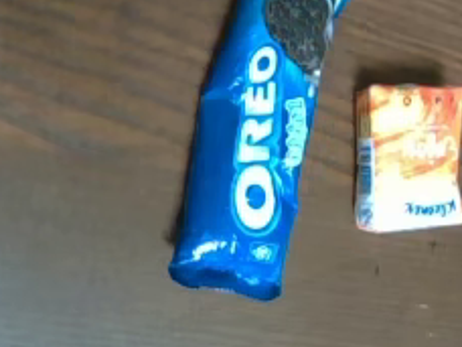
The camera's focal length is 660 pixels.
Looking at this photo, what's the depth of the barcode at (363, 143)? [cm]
The barcode at (363, 143) sits about 33.8 cm away.

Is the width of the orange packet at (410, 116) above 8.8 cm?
Nope.

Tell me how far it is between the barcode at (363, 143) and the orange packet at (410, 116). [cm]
approx 2.6 cm

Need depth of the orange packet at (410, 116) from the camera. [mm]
Around 331 mm.

